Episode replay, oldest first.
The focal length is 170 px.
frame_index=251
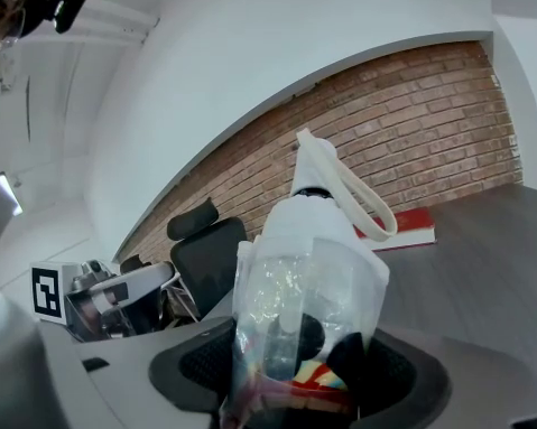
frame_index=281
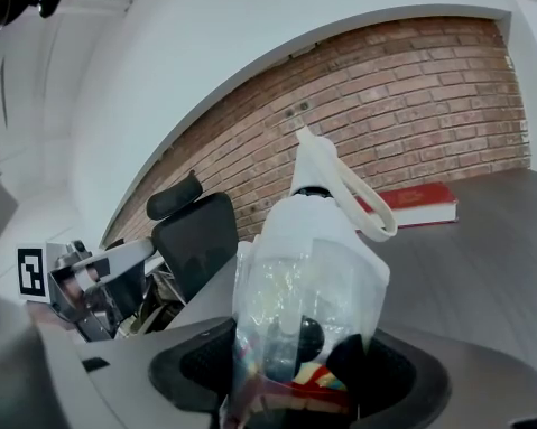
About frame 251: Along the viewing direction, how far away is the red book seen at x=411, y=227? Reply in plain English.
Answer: The depth is 349mm.
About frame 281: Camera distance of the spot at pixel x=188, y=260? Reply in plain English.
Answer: I'd estimate 894mm.
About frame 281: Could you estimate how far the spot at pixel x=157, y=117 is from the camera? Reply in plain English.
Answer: Maybe 876mm.
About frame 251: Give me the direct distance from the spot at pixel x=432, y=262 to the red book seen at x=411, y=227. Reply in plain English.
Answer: roughly 117mm
